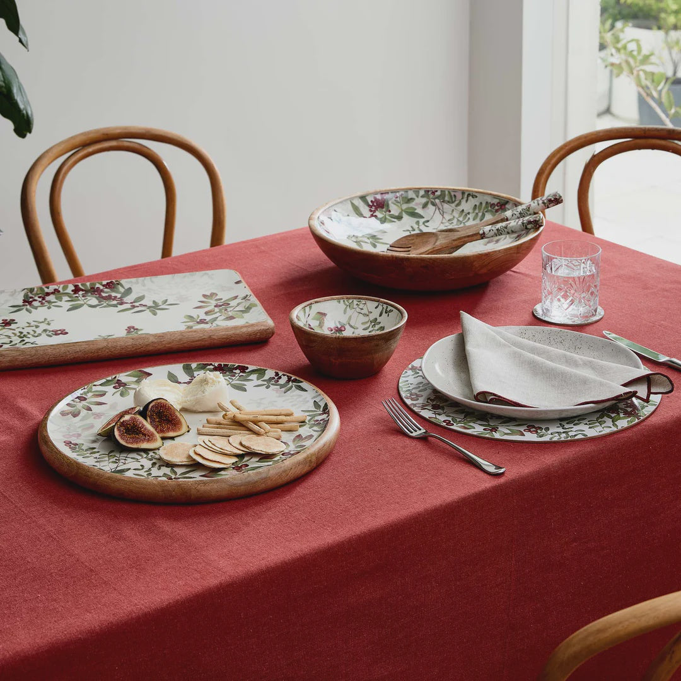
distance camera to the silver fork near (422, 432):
1.50m
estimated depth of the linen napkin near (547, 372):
1.59m
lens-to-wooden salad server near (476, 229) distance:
1.97m
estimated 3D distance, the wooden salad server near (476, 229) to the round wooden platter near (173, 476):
0.73m
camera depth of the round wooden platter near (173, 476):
1.42m
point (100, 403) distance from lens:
1.58m
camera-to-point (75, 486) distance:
1.45m
